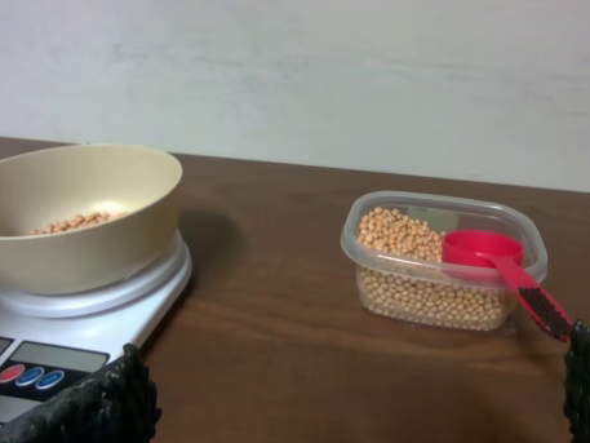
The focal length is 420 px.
L/R offset to the white scale at (23, 342) (m; positive means right): -0.223
distance, fingertips to the bowl at (49, 185) (m): 0.398
the red scoop at (471, 247) sideways correction (m; positive means right): 0.106
tool tip to the white scale at (23, 342) along axis (m): 0.154
the red scoop at (471, 247) observed depth (m): 0.357
